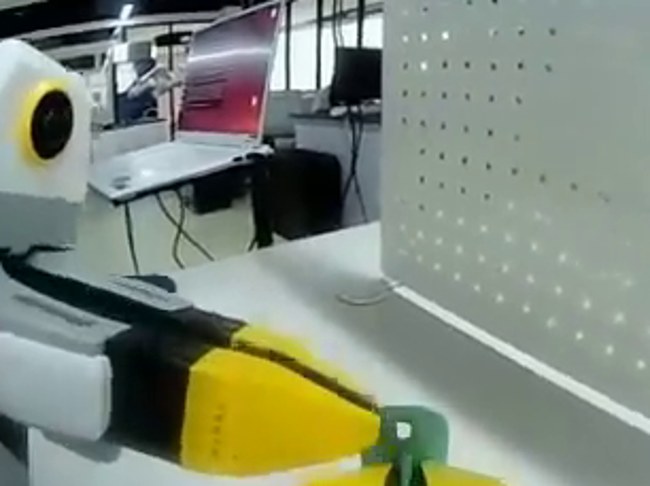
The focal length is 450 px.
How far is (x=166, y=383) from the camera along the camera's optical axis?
0.296 feet

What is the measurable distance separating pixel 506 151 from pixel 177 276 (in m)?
0.406

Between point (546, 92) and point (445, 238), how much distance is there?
163 millimetres

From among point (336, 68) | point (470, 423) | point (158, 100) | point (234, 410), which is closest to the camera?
point (234, 410)

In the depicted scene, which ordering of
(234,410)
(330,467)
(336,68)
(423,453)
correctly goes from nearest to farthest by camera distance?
(234,410), (423,453), (330,467), (336,68)

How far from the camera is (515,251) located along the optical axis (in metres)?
0.317

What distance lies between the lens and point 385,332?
397 mm

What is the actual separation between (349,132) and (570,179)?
2.375 m

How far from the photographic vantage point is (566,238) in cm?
27.4

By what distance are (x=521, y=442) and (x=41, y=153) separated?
297mm

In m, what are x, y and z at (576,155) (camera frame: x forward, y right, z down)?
(0.253, 0.160, -0.058)

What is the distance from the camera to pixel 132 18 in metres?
5.220

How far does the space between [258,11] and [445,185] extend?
0.512 metres

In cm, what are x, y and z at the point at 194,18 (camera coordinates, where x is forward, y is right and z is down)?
(535.2, -185.6, -299.4)

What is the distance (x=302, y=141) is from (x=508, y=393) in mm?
2831

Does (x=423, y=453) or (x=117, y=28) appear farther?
(x=117, y=28)

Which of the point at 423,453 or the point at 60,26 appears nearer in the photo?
the point at 423,453

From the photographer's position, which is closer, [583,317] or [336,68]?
[583,317]

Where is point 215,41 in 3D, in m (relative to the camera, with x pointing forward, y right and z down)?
(0.792, -0.222, -0.386)

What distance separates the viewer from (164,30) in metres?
5.417

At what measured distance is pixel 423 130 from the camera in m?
0.380

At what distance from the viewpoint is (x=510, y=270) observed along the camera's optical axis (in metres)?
0.325

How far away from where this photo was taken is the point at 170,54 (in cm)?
495.9
